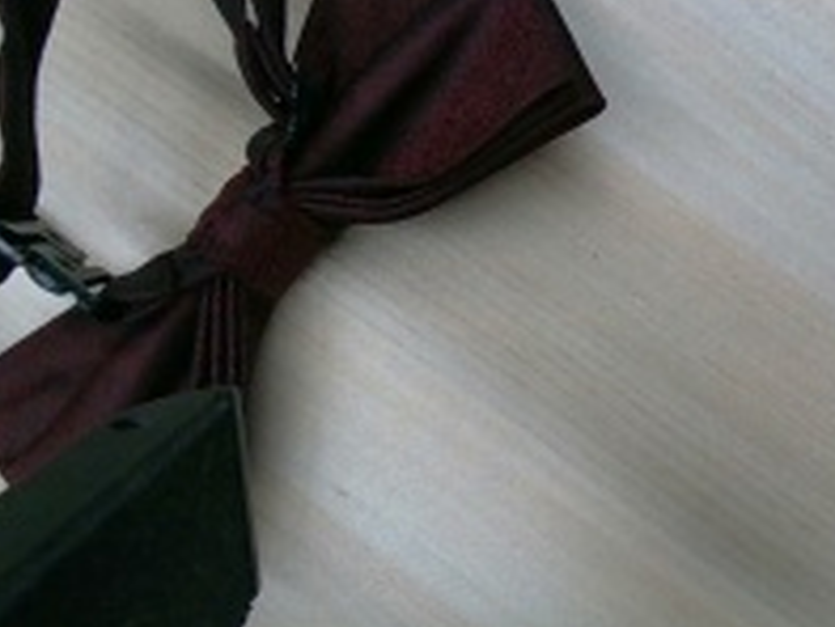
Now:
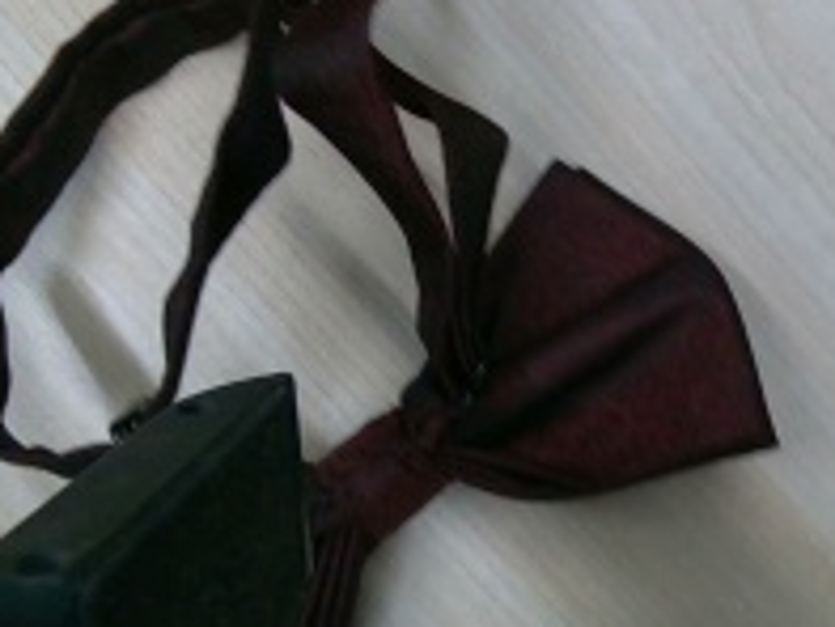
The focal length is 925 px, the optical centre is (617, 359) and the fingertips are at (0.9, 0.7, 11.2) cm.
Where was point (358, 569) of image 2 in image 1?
[253, 329]
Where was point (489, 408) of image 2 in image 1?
[326, 137]
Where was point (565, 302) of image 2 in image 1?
[382, 31]
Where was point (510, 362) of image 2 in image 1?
[340, 96]
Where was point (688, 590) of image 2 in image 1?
[583, 297]
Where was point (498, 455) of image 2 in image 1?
[343, 179]
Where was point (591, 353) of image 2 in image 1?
[411, 66]
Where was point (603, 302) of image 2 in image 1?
[415, 18]
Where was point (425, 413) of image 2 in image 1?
[264, 151]
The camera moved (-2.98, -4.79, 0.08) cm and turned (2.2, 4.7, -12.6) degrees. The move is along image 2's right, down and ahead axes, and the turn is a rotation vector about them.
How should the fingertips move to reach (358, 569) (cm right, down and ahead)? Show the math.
In image 1: (253, 329)
Lens distortion: small
Corrected for the turn = (253, 329) rotated by (-2.2, -4.7, 12.6) degrees = (176, 274)
Parallax in y = 274 − 569 = -295 px
Pixels from centre = 274 − 359 = -85 px
Depth = (focal length × move down − pixels from centre × move ahead) / parallax = (925 × (-4.79) − (-85) × 0.08) / (-295) = (-4430.75 − (-6.8)) / (-295) = -4423.95 / (-295) = 15.0 cm
Right of the camera = (x − centre x) × depth / focal length = (358 − 617) × 15.0 / 925 = -4.2 cm
Down from the camera = (y − centre y) × depth / focal length = (569 − 359) × 15.0 / 925 = 3.4 cm
From the fingertips = (right, down, depth) − fingertips = (-4.2, 3.4, 15.0) − (0.9, 0.7, 11.2) = (-5.1, 2.7, 3.8) cm
Between the fingers? no
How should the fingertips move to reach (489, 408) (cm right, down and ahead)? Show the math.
In image 1: (326, 137)
Lens distortion: small
Corrected for the turn = (326, 137) rotated by (-2.2, -4.7, 12.6) degrees = (297, 101)
Parallax in y = 101 − 408 = -307 px
Pixels from centre = 101 − 359 = -258 px
Depth = (focal length × move down − pixels from centre × move ahead) / parallax = (925 × (-4.79) − (-258) × 0.08) / (-307) = (-4430.75 − (-20.64)) / (-307) = -4410.11 / (-307) = 14.4 cm
Right of the camera = (x − centre x) × depth / focal length = (489 − 617) × 14.4 / 925 = -2.0 cm
Down from the camera = (y − centre y) × depth / focal length = (408 − 359) × 14.4 / 925 = 0.8 cm
From the fingertips = (right, down, depth) − fingertips = (-2.0, 0.8, 14.4) − (0.9, 0.7, 11.2) = (-2.9, 0.1, 3.2) cm
Between the fingers? no
